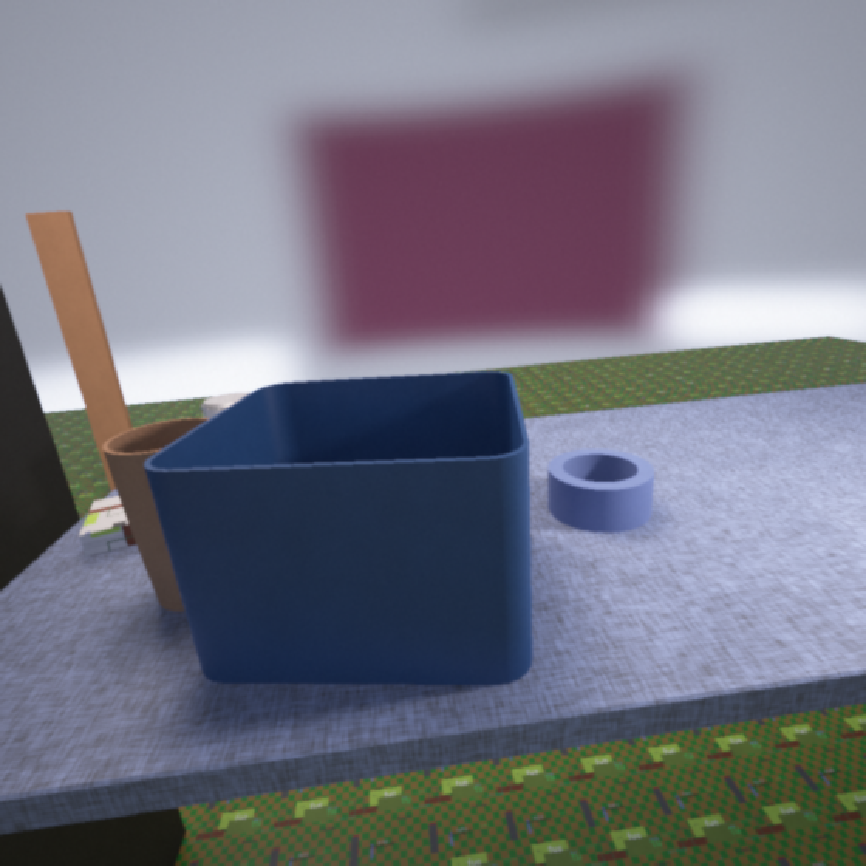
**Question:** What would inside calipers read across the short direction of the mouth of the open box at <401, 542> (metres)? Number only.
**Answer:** 0.215

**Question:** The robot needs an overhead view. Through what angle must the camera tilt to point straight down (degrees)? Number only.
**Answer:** 71

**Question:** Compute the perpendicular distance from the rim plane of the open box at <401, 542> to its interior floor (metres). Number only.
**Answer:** 0.162

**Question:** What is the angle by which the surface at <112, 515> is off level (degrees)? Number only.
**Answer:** 0

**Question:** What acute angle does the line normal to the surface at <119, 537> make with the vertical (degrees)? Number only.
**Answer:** 90

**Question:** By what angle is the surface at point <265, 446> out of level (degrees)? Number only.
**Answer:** 89

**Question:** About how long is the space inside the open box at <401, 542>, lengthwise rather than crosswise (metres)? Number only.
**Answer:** 0.240

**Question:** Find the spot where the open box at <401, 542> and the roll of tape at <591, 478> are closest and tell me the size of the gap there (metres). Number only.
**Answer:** 0.049

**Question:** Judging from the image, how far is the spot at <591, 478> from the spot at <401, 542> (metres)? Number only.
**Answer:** 0.346

